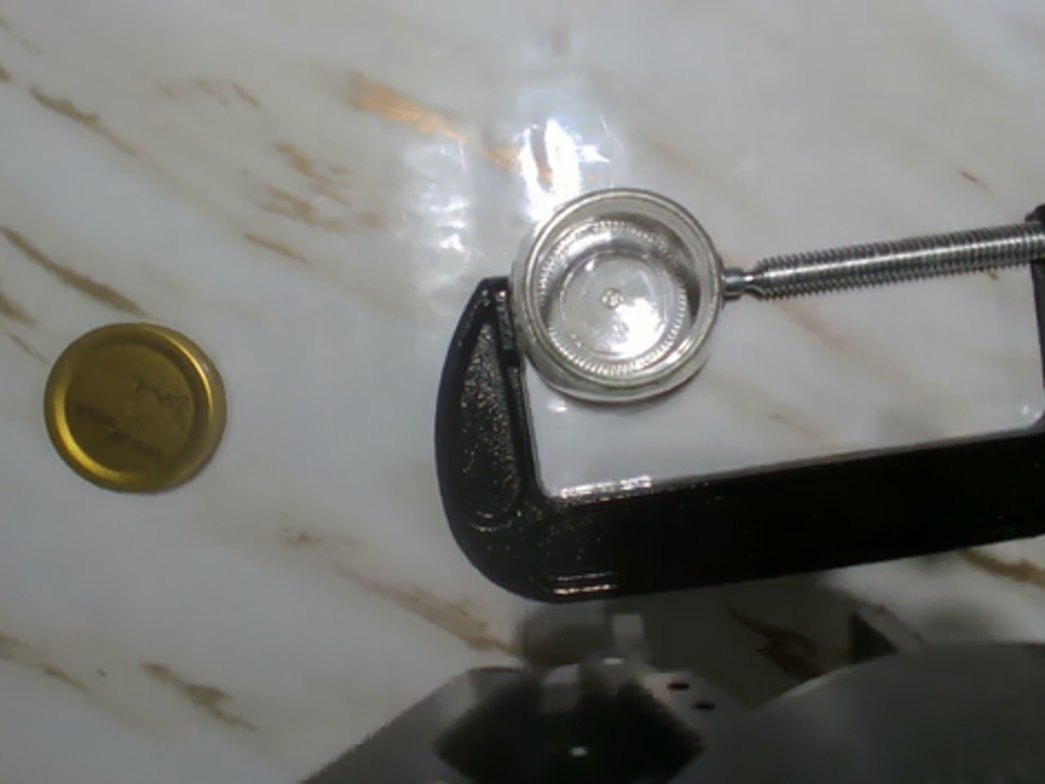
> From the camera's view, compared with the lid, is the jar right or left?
right
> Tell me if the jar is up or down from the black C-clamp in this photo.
up
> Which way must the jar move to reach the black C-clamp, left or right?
right
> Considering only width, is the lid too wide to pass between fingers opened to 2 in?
yes
